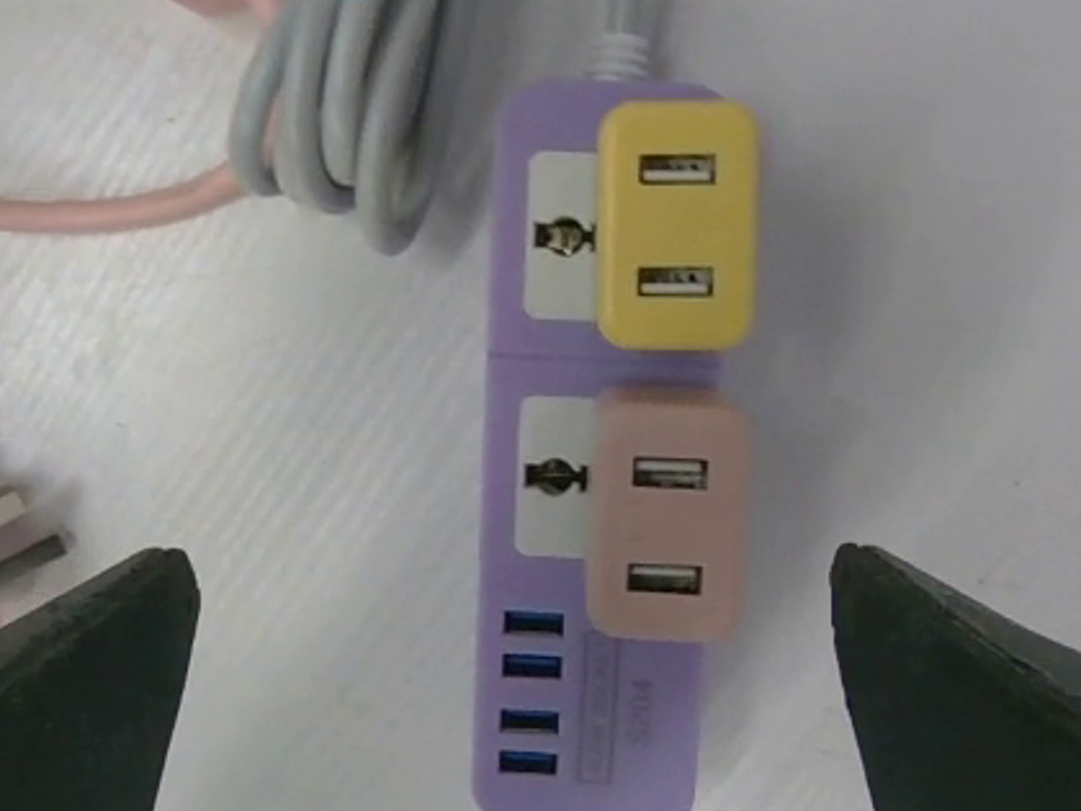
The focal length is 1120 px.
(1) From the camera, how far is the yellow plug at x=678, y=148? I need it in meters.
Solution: Roughly 0.178 m
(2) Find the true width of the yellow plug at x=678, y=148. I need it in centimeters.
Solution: Roughly 2.5 cm
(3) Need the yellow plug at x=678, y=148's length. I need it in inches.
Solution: Roughly 1.6 in
